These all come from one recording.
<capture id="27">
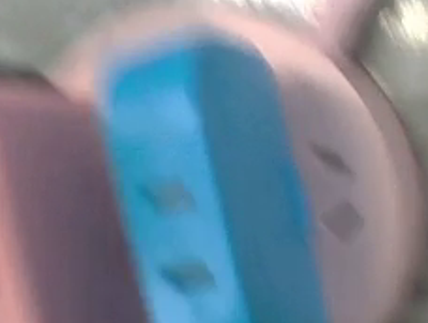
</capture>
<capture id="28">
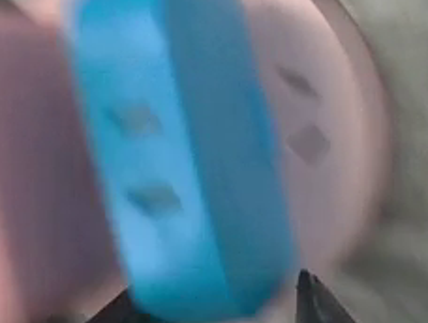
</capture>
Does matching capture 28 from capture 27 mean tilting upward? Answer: no
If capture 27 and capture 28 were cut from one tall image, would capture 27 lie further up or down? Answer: up
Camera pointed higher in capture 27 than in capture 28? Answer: yes
